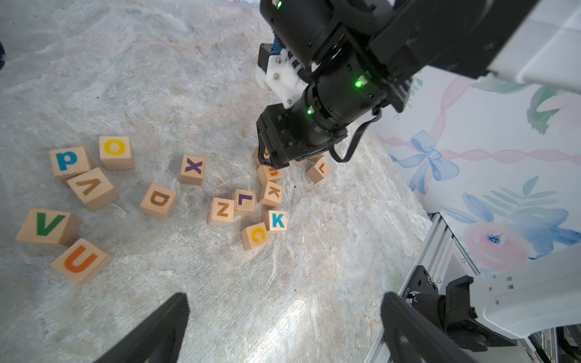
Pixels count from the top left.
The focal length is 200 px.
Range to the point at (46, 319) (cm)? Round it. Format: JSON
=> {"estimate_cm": 19}
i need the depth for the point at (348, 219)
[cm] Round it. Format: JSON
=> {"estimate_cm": 43}
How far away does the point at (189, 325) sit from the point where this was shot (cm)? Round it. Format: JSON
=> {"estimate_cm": 24}
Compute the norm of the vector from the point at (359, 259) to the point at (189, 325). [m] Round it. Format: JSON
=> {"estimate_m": 0.31}
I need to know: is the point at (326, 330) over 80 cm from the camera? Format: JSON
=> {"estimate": false}
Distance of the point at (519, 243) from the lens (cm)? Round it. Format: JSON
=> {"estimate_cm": 51}
